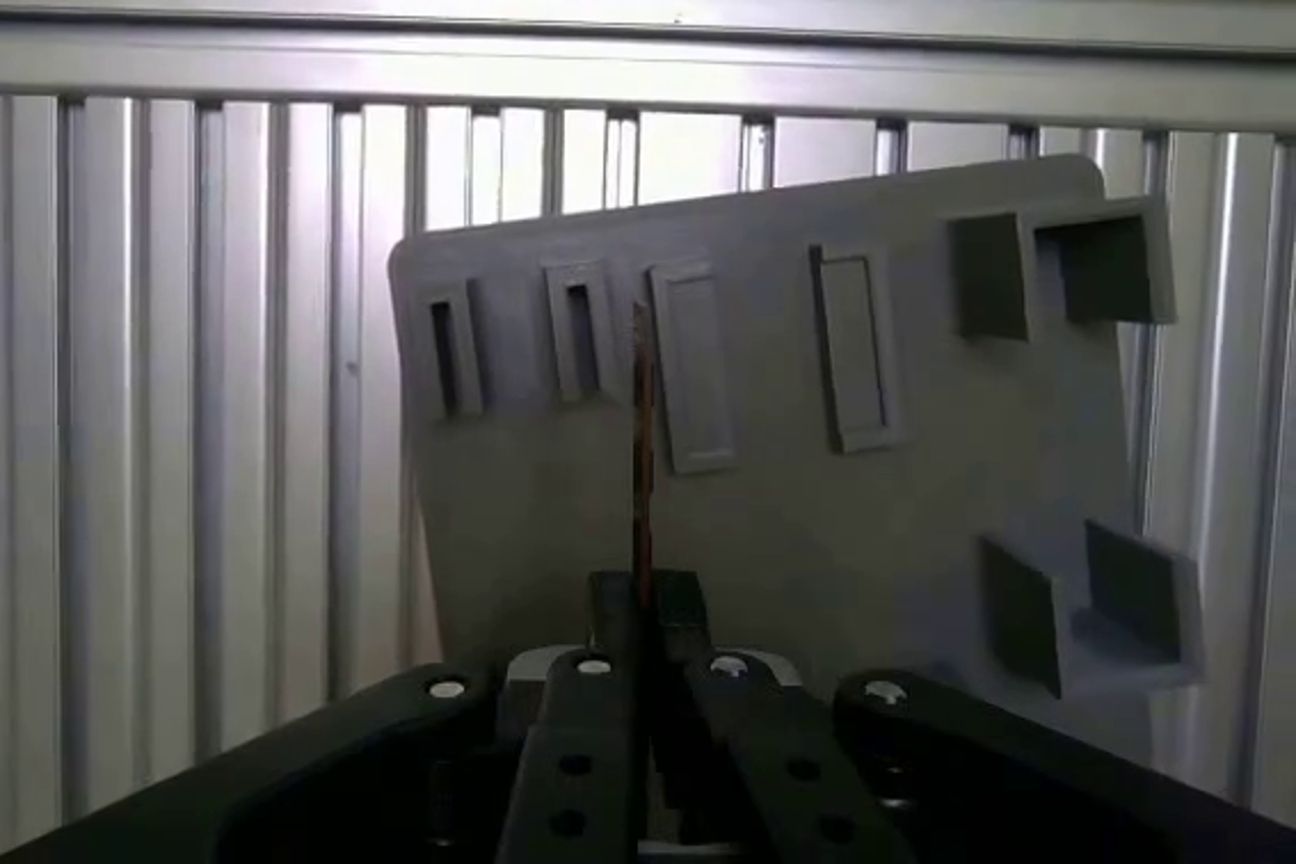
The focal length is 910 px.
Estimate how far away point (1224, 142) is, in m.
0.27
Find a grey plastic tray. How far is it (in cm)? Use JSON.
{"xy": [892, 481], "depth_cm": 26.0}
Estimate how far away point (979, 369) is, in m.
0.26
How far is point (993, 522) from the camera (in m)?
0.26
